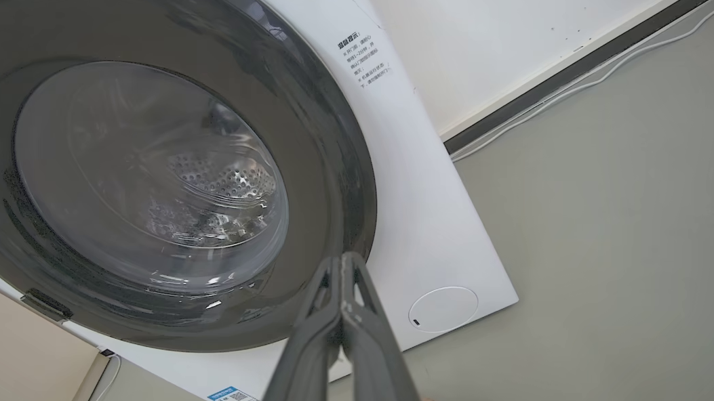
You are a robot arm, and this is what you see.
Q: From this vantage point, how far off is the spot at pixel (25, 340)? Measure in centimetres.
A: Approximately 103.4 cm
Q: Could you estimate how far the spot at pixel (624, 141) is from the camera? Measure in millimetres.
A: Approximately 711 mm
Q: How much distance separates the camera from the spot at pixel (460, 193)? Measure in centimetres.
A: Approximately 40.5 cm
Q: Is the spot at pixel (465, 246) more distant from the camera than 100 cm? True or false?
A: False
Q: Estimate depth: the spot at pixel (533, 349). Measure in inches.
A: Approximately 19.6 in
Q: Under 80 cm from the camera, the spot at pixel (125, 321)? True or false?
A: True
